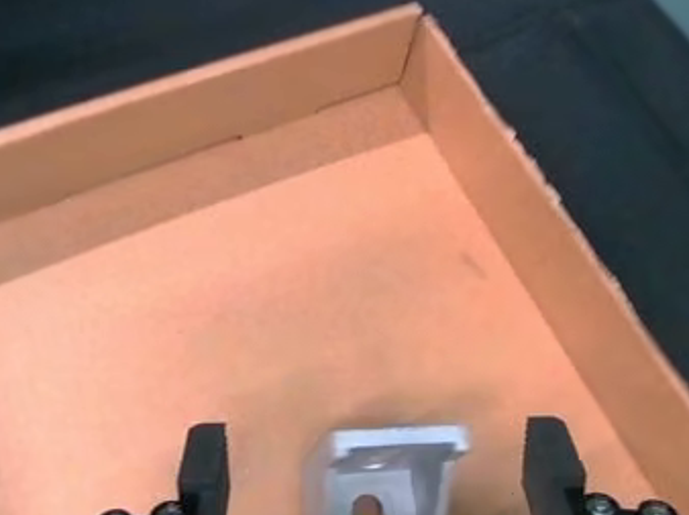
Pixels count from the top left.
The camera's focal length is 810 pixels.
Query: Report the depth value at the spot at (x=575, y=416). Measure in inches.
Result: 10.2
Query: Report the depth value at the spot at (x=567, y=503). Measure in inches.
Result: 5.8
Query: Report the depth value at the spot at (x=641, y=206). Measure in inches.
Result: 11.7
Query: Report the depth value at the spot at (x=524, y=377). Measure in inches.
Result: 10.3
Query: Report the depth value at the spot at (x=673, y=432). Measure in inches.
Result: 9.3
